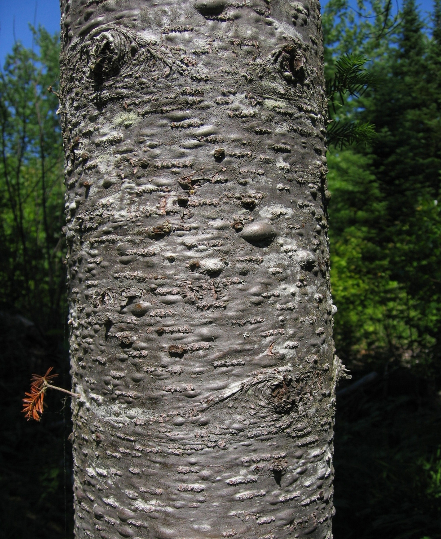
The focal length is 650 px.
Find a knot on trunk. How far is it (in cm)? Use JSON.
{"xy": [110, 54], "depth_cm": 52.2}
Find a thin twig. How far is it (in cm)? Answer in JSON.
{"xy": [63, 390], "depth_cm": 56.3}
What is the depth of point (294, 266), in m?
0.536
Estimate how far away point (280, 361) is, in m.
0.525
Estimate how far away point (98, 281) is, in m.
0.539
